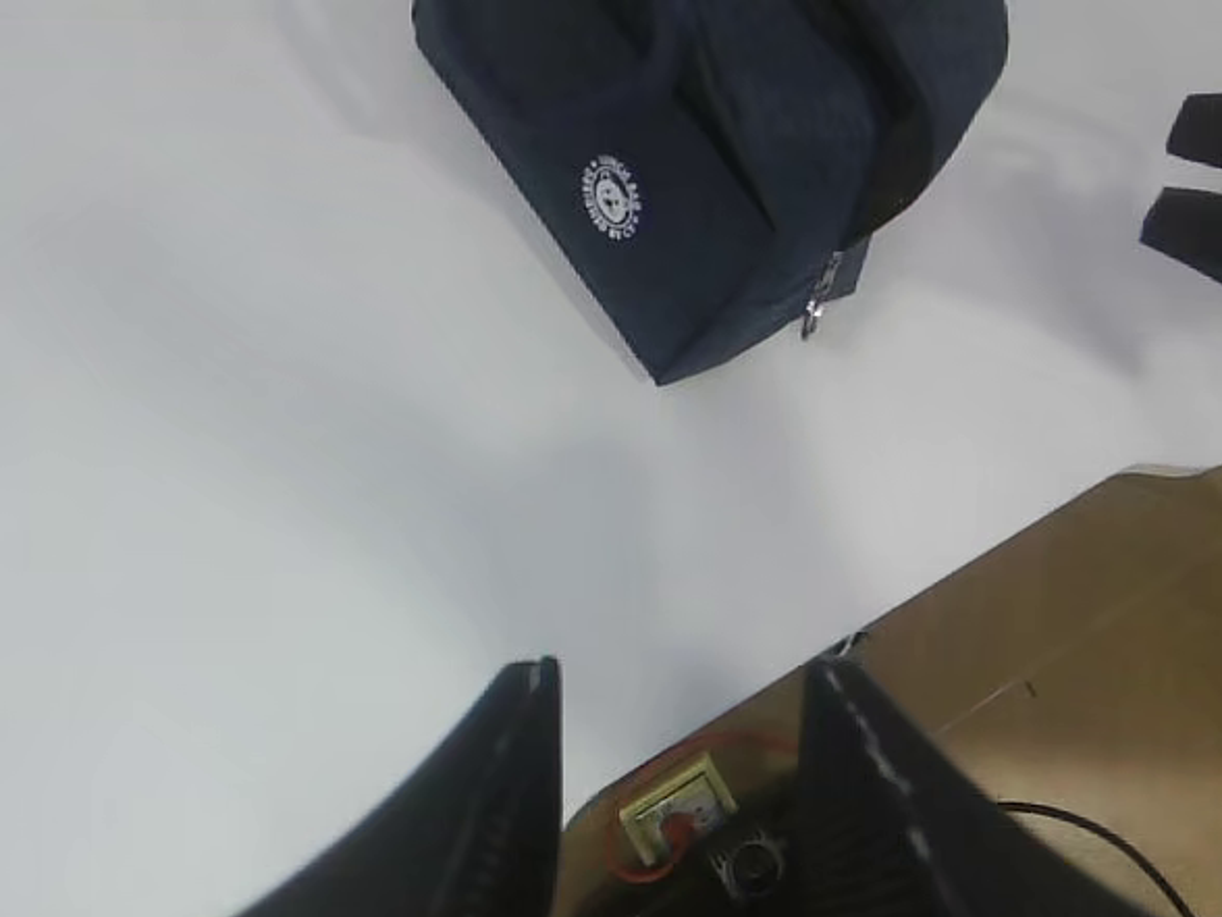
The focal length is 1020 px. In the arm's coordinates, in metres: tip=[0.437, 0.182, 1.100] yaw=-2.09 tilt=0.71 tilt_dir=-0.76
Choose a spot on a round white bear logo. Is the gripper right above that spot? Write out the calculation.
Round white bear logo: pixel (612, 198)
Spot straight below the gripper: (515, 790)
Gap right in the picture ≈ 0.023 m
Gap up in the picture ≈ 0.236 m
Picture right, in the arm's axes = (cos(yaw), sin(yaw)) = (cos(-2.09), sin(-2.09)) = (-0.496, -0.868)
Picture up, in the arm's axes = (-sin(yaw), cos(yaw)) = (0.868, -0.496)
Move = gap right * picture right + gap up * picture up = 0.023 * (-0.496, -0.868) + 0.236 * (0.868, -0.496) = (0.193, -0.137) m
Goal = tip + move = (0.437, 0.182) + (0.193, -0.137) = (0.630, 0.045) m
Length of the move = sqrt(0.193^2 + (-0.137)^2) = 0.237 m
Lined up (within 0.02 m)? 0.237 >= 0.02, so no
